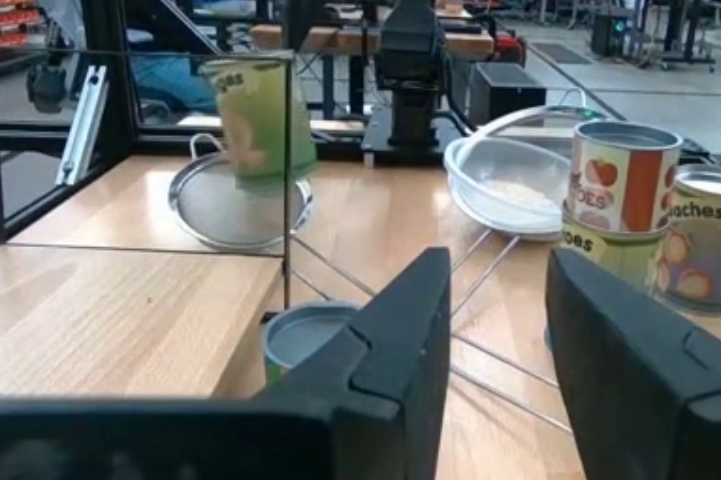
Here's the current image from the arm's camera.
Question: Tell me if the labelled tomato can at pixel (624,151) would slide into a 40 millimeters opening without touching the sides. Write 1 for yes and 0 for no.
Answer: 0

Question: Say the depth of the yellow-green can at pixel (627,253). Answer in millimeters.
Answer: 365

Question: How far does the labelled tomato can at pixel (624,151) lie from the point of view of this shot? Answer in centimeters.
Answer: 34.7

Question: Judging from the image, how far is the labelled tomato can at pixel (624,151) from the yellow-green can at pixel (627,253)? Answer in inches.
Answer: 2.5

